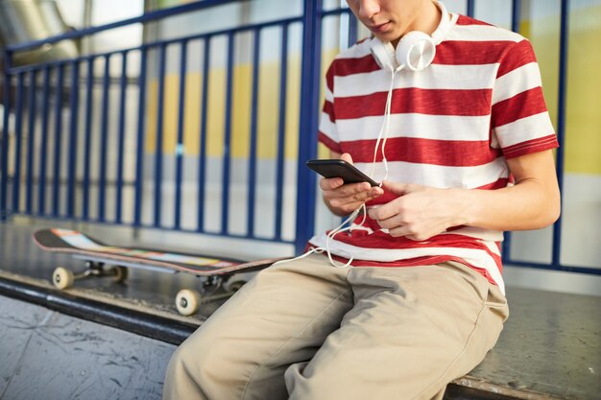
Now find how far the striped polo shirt at x=437, y=135 is from the skateboard truck at x=89, y=271.
~108 centimeters
Let me know whether the striped polo shirt at x=437, y=135 exceeds 100 centimeters in width.
nope
Which thing is bigger actually, the smartphone at x=340, y=171 or the skateboard truck at x=89, y=271?
the skateboard truck
How do the smartphone at x=340, y=171 and the skateboard at x=145, y=261 compare, which is closer to the camera?
the smartphone
How far is the skateboard truck at x=89, y=271 from me, looking through this camera?
~220 centimeters
